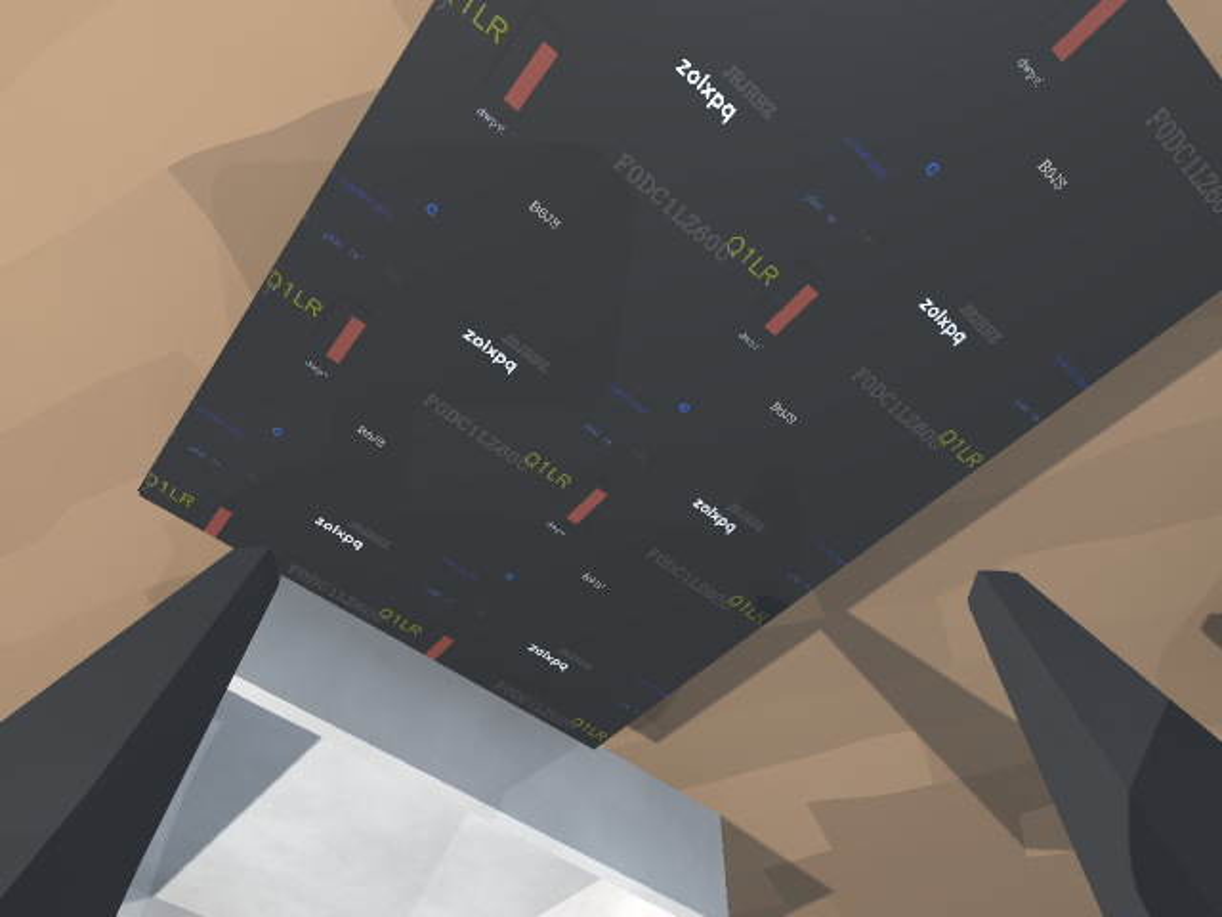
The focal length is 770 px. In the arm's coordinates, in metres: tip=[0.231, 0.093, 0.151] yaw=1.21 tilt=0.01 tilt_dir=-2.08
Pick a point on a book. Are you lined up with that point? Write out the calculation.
Book: at (690, 314)
Where the gripper would land: (630, 355)
Offset right in the picture ~ 0.012 m
Offset up in the picture ~ 0.010 m
Picture right, in the arm's axes = (cos(yaw), sin(yaw)) = (cos(1.21), sin(1.21)) = (0.353, 0.936)
Picture up, in the arm's axes = (-sin(yaw), cos(yaw)) = (-0.936, 0.353)
Move = offset right * picture right + offset up * picture up = 0.012 * (0.353, 0.936) + 0.010 * (-0.936, 0.353) = (-0.005, 0.015) m
Goal = tip + move = (0.231, 0.093) + (-0.005, 0.015) = (0.226, 0.108) m
Distance to move = sqrt((-0.005)**2 + 0.015**2) = 0.016 m
Lined up (within 0.02 m)? 0.016 < 0.02, so yes
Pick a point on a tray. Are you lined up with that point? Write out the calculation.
Tray: at (390, 837)
Where the gripper would land: (630, 355)
Offset right in the picture ~ -0.088 m
Offset up in the picture ~ -0.216 m
Picture right, in the arm's axes = (cos(yaw), sin(yaw)) = (cos(1.21), sin(1.21)) = (0.353, 0.936)
Picture up, in the arm's axes = (-sin(yaw), cos(yaw)) = (-0.936, 0.353)
Move = offset right * picture right + offset up * picture up = -0.088 * (0.353, 0.936) + (-0.216) * (-0.936, 0.353) = (0.171, -0.159) m
Goal = tip + move = (0.231, 0.093) + (0.171, -0.159) = (0.402, -0.066) m
Distance to move = sqrt(0.171**2 + (-0.159)**2) = 0.233 m
Lined up (within 0.02 m)? 0.233 >= 0.02, so no
